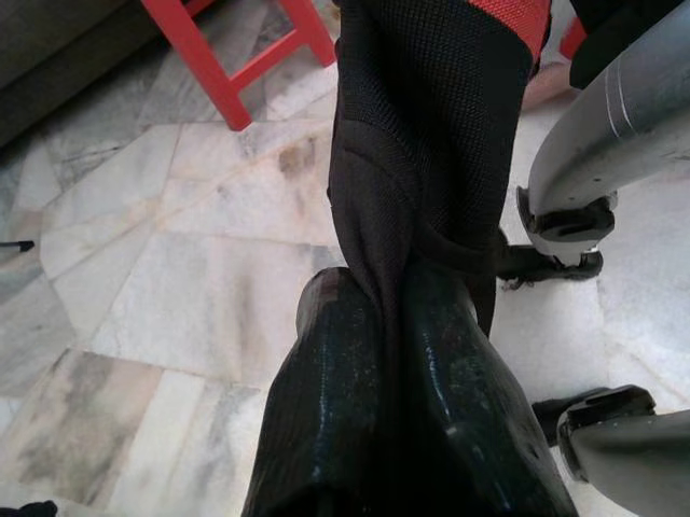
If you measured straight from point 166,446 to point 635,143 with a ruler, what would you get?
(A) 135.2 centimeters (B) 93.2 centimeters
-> (B)
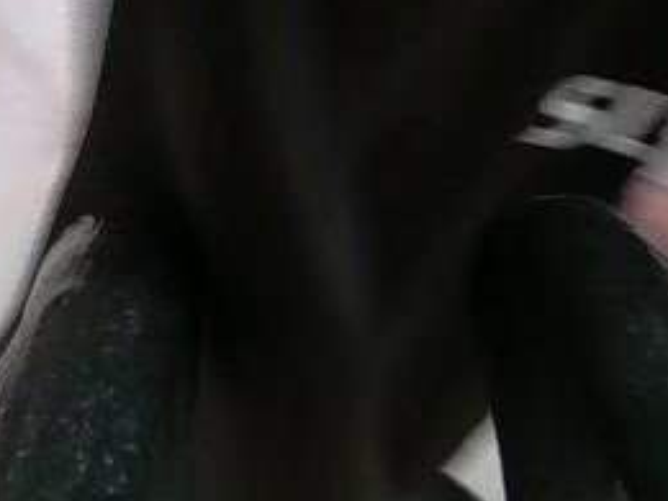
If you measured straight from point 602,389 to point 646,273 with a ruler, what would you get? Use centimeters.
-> 1.4 centimeters.
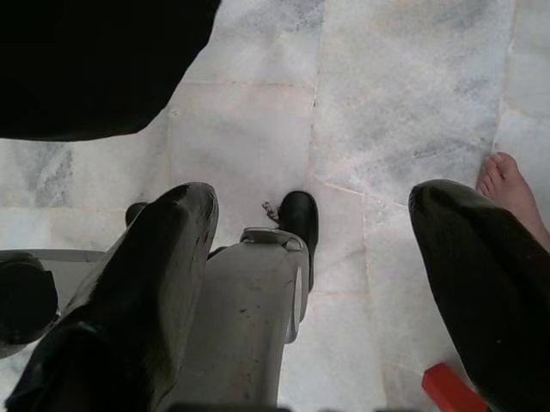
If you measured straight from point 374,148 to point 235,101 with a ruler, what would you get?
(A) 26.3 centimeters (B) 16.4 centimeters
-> (A)
